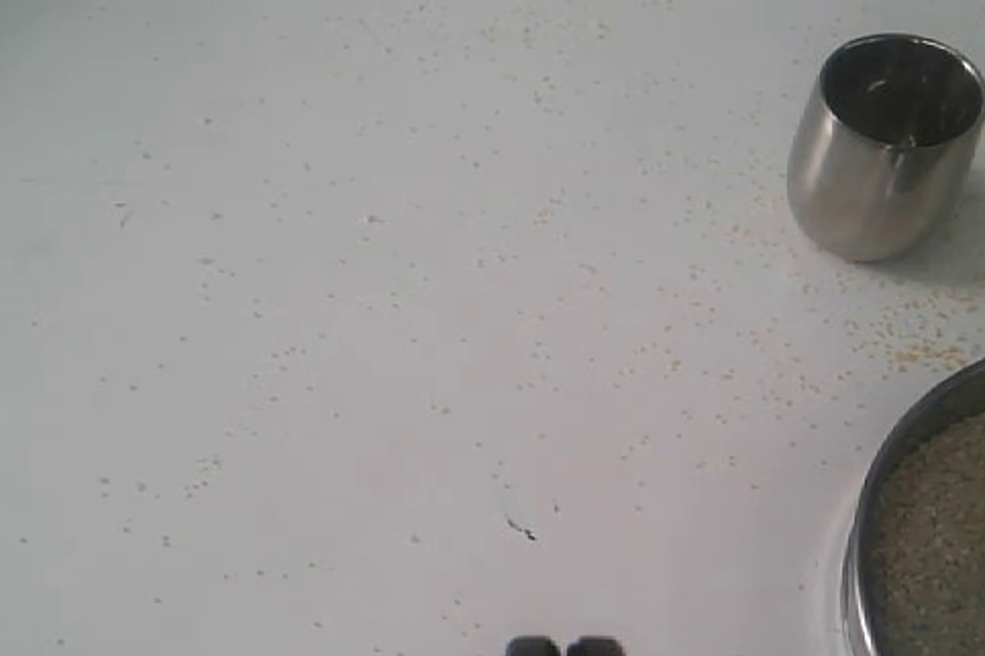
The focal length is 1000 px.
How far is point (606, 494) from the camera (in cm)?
40.7
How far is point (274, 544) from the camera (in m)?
0.40
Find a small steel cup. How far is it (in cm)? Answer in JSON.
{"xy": [898, 106], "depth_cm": 44.2}
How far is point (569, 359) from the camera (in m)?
0.44
